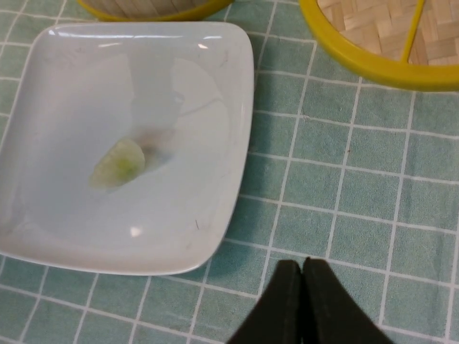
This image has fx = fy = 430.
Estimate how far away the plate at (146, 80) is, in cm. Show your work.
True size ~ 24.0 cm
Edges: (97, 272), (135, 23)
Size in pixels = sqrt((135 - 97)**2 + (272 - 23)**2) = 252 px
Distance = focal length * true size / size in pixels = 430 * 24.0 / 252 = 41.0 cm
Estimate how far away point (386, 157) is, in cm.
36.1
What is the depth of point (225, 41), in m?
0.405
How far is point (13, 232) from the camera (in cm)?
39.1
